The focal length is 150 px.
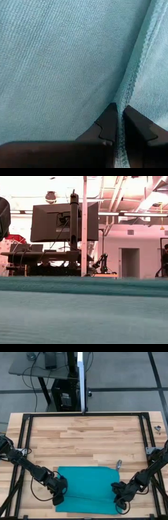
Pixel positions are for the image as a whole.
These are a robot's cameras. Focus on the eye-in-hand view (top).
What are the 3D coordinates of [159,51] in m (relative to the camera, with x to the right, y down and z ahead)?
(0.063, -0.028, 0.119)

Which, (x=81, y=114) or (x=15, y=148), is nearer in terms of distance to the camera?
(x=15, y=148)

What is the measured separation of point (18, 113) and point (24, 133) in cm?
1.3

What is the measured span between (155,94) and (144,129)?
7.2 centimetres

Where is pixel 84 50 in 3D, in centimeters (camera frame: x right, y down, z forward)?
(0.1, -2.2, 9.9)

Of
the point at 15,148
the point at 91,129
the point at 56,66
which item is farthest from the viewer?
the point at 56,66

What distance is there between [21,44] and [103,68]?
2.04 inches

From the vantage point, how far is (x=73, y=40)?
0.095 metres

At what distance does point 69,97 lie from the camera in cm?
10.1

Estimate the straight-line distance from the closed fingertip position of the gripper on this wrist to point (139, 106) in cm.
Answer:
2.2

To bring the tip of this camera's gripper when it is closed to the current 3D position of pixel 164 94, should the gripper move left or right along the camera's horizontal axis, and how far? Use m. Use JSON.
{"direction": "right", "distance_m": 0.048}

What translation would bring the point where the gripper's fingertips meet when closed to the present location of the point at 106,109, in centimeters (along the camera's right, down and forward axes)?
(-1.2, -0.4, -1.5)

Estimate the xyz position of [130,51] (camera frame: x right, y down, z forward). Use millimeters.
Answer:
(35, -25, 113)

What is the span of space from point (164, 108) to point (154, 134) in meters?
0.086

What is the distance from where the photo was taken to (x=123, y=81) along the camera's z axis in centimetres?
10.8

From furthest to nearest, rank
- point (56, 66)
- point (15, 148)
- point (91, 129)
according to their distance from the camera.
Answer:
1. point (56, 66)
2. point (91, 129)
3. point (15, 148)

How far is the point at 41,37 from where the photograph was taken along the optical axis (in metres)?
0.088

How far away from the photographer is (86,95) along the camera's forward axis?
0.346 ft

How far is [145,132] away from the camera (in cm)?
6.1

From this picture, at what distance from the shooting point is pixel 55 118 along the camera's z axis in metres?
0.100

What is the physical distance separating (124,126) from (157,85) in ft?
0.195

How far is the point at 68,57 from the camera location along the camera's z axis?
0.096 meters

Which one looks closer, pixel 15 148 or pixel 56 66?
pixel 15 148

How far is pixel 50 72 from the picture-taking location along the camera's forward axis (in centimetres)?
9.4

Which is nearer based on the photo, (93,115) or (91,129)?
(91,129)
